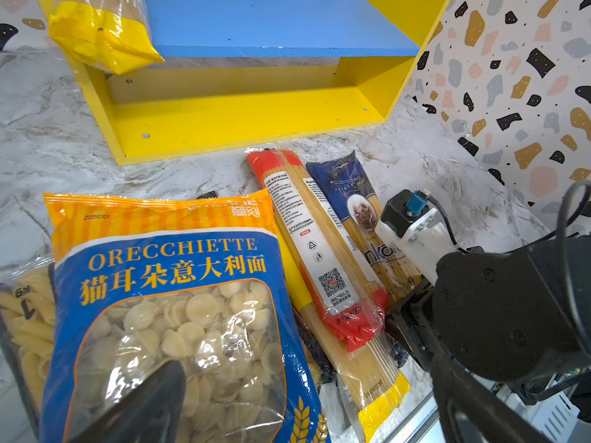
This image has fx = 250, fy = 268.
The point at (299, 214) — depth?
31.7cm.
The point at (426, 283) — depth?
22.1cm.
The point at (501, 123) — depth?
56.5cm.
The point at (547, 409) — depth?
28.6cm.
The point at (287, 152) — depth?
38.5cm.
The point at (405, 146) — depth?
53.1cm.
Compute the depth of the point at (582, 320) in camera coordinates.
8.9cm.
